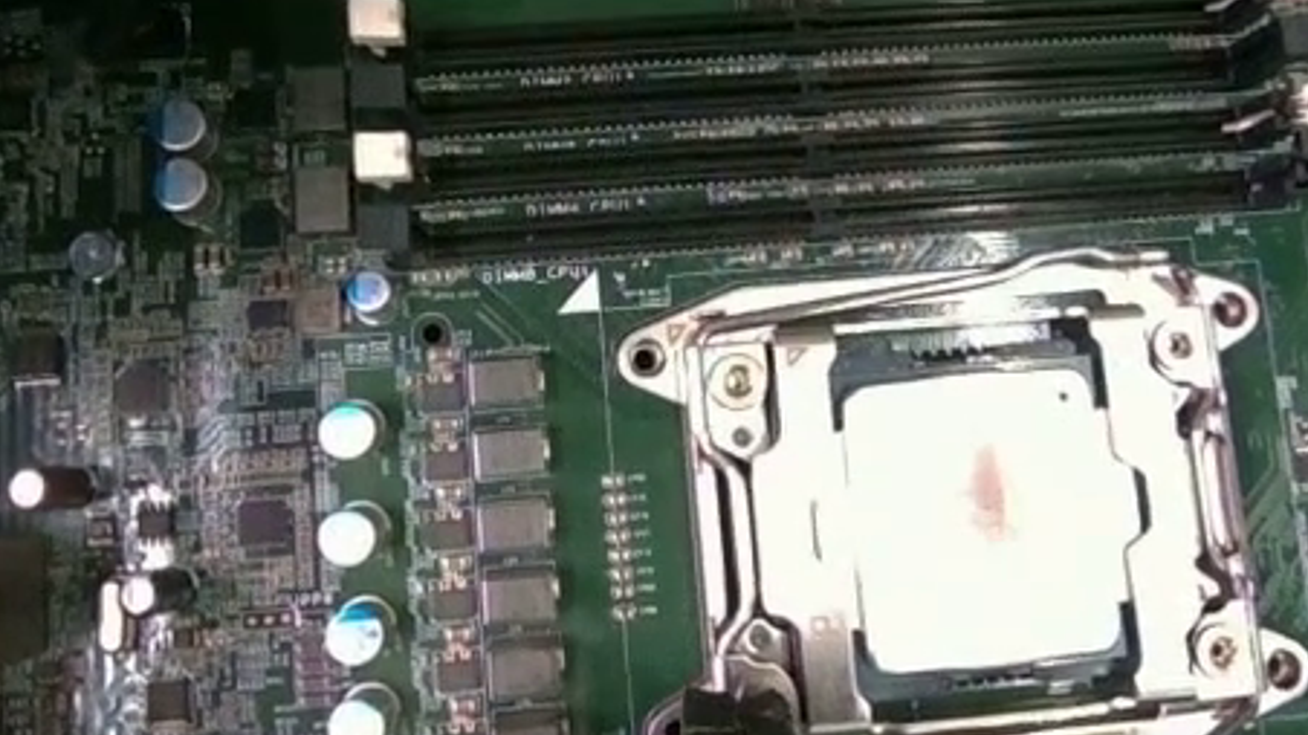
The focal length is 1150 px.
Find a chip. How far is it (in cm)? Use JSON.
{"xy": [507, 452], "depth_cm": 16.5}
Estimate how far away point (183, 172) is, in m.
0.167
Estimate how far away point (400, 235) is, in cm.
15.7
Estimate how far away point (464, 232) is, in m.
0.173
